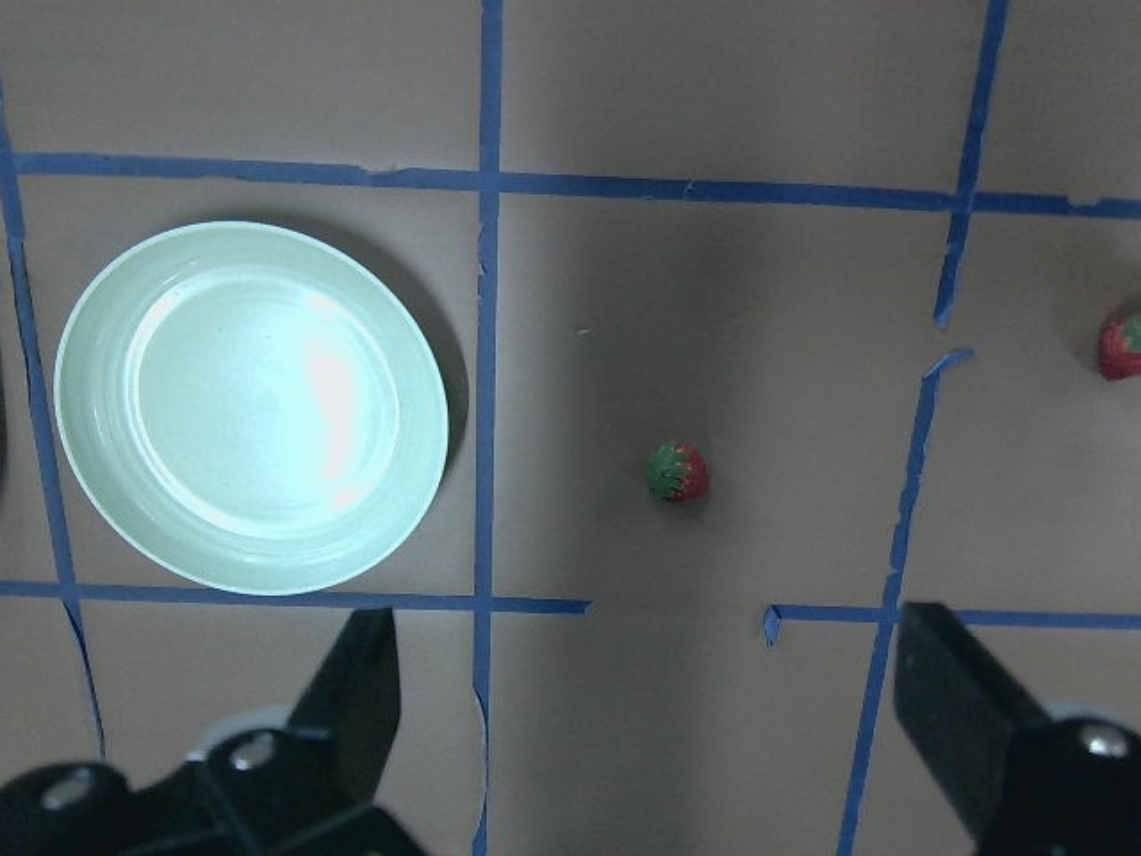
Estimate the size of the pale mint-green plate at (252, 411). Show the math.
Physical size ~ 19.6 cm
Edge pixels: (70, 318), (430, 498)
Size in pixels = sqrt((430 - 70)**2 + (498 - 318)**2) = 402 px
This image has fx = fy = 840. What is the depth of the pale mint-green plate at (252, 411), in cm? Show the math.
Distance from the camera = focal length * physical size / size in pixels = 840 * 19.6 / 402 = 41.0 cm
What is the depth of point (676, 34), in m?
0.393
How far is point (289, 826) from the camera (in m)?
0.082
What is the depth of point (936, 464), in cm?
46.3
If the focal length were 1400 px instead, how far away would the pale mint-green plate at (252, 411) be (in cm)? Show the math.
Distance from the camera = focal length * physical size / size in pixels = 1400 * 19.6 / 402 = 68.3 cm
